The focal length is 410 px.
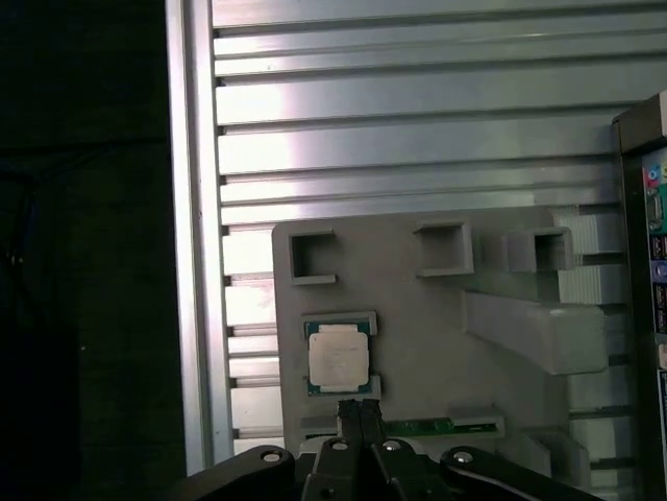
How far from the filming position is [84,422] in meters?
1.15

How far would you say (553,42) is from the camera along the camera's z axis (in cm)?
32.5

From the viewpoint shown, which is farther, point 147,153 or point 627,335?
point 147,153

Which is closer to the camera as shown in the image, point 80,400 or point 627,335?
point 627,335

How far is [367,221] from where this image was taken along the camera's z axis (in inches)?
12.57

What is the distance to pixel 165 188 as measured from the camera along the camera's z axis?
1.16 meters

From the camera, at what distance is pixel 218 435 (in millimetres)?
321

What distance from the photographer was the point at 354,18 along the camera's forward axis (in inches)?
12.92

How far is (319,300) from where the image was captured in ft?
1.04

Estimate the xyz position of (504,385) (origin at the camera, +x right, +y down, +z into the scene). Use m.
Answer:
(0.132, 0.099, 0.314)

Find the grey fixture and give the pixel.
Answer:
(437, 334)

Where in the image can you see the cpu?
[339,356]

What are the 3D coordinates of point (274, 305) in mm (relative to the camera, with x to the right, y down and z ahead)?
(-45, 38, 323)

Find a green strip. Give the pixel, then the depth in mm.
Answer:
[427, 426], 301 mm

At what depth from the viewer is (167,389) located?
1.14m

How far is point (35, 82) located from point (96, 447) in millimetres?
1051

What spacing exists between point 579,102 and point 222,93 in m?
0.28

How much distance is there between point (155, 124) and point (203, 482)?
4.054 ft

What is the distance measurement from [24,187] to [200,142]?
1.00 metres

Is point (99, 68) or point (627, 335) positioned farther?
point (99, 68)
